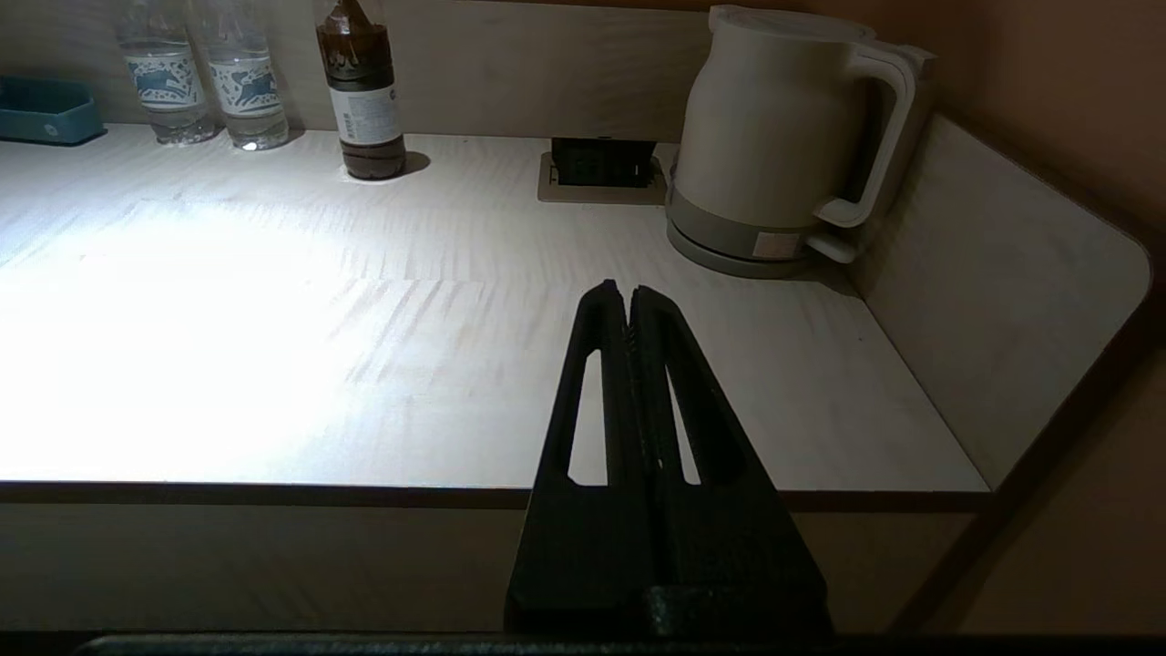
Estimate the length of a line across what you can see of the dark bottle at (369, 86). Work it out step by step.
Actual size ≈ 6.1 cm
Endpoints: (330, 94), (394, 82)
Size in pixels = √((394 - 330)² + (94 - 82)²) = 65 px
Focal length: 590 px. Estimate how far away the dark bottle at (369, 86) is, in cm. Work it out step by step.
Distance = focal length · actual size / size in pixels = 590 · 6.1 / 65 = 55.4 cm
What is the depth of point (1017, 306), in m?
0.322
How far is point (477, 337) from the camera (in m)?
0.424
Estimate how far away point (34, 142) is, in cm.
65.1
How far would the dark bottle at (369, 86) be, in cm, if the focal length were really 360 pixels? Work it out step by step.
Distance = focal length · actual size / size in pixels = 360 · 6.1 / 65 = 33.8 cm
